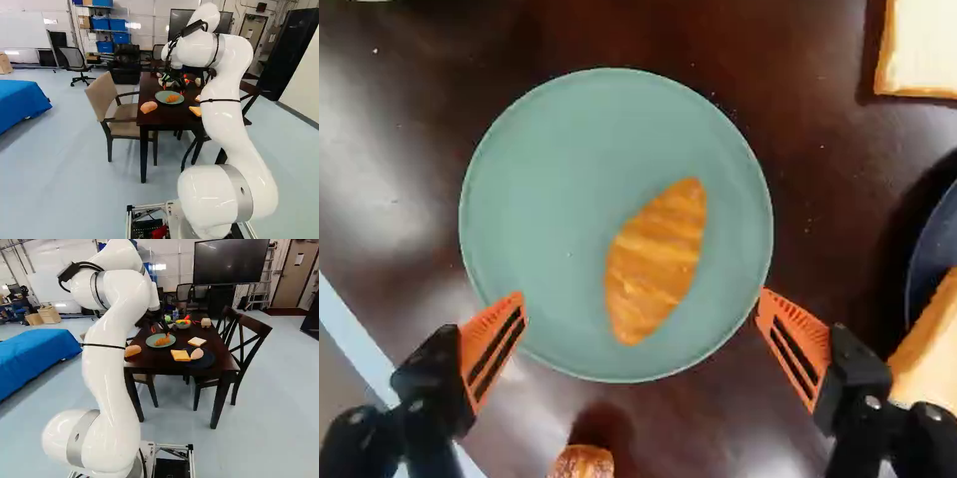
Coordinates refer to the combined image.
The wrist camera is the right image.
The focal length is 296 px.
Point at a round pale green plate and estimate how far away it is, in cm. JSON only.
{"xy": [537, 229], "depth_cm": 24.7}
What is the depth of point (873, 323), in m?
0.243
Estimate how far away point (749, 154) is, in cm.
21.6
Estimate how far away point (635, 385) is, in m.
0.272
